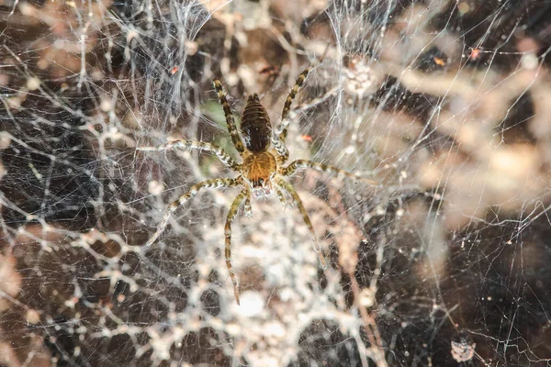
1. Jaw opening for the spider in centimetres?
A gripper closing on the spider needs an opening of about 2.8 cm.
